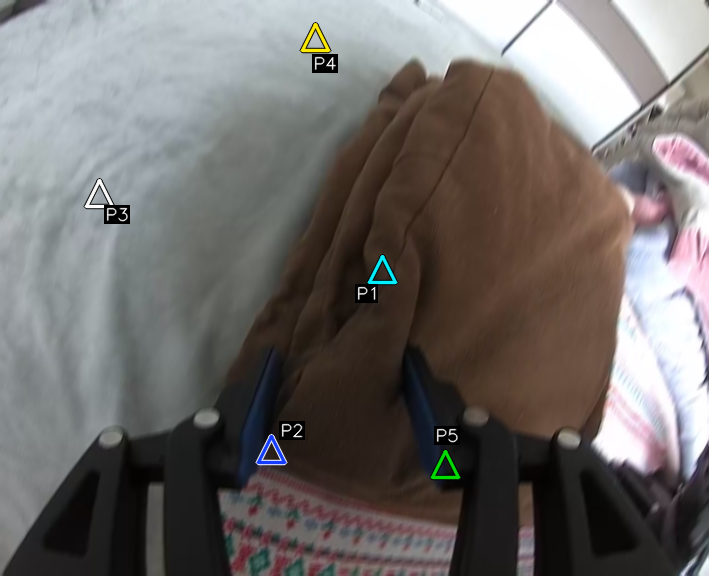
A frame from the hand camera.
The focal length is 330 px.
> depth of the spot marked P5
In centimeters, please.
6.7 centimeters
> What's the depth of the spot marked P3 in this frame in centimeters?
13.0 centimeters
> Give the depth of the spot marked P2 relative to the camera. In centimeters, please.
10.1 centimeters
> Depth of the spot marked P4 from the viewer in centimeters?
28.7 centimeters
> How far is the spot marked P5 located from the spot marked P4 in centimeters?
39.6 centimeters
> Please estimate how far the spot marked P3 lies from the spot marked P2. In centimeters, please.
15.5 centimeters
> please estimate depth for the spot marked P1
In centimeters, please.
12.1 centimeters
